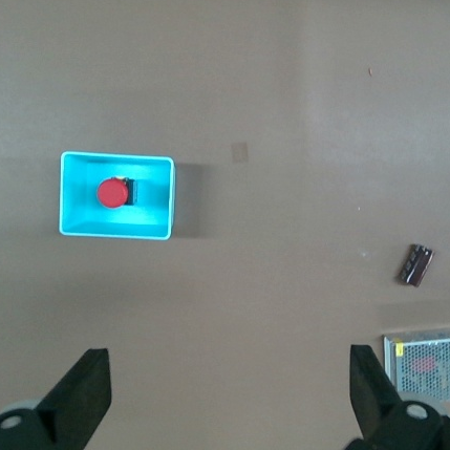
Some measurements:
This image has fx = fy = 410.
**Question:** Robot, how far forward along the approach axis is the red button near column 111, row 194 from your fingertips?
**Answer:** Approximately 358 mm

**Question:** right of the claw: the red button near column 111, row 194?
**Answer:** No

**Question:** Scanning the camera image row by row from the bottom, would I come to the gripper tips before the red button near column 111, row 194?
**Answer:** Yes

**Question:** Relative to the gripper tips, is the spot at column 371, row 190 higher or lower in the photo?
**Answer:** Higher

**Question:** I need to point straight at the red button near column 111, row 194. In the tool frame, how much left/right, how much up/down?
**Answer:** 177 mm to the left, 41 mm up

